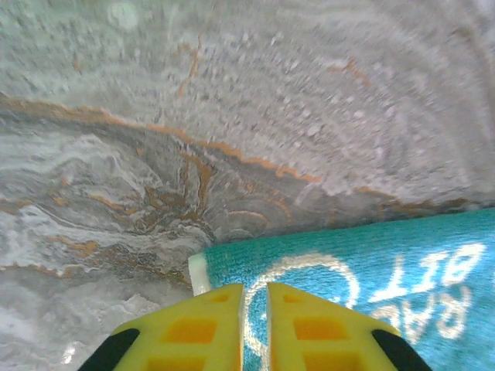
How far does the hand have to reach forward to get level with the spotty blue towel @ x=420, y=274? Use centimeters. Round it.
Roughly 4 cm ahead of the tips.
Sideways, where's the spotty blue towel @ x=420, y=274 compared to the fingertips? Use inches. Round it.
Estimate: 3 in right.
